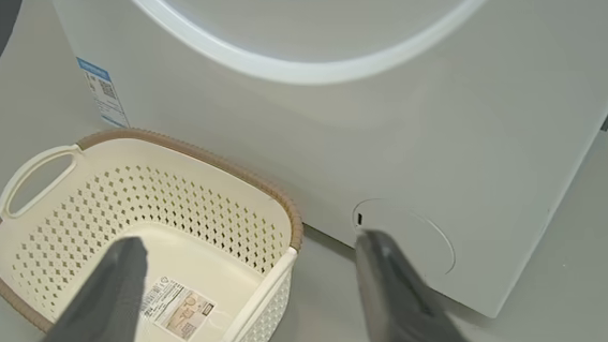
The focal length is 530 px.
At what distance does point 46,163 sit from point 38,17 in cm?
62.5

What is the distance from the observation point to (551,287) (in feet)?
1.933

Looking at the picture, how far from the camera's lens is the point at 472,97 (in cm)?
37.0

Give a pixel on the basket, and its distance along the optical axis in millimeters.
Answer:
(168, 182), 600 millimeters

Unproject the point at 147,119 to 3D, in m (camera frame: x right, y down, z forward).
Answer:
(-0.202, -0.067, 0.672)

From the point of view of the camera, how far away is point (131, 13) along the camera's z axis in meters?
0.534

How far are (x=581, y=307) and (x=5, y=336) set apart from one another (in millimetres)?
622

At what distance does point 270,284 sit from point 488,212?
181mm

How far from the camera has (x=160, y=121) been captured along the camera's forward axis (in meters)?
0.654

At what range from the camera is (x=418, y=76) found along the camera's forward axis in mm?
384

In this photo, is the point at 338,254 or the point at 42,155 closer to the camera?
the point at 42,155

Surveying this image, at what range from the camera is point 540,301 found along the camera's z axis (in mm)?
579

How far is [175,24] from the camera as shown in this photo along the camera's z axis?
1.704 feet

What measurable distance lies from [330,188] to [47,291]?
1.091 feet

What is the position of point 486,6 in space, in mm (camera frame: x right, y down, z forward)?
(105, -96, 322)

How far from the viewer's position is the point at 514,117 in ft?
1.188

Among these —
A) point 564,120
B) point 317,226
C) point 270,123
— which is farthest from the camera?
point 317,226

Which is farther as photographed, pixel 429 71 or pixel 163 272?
pixel 163 272
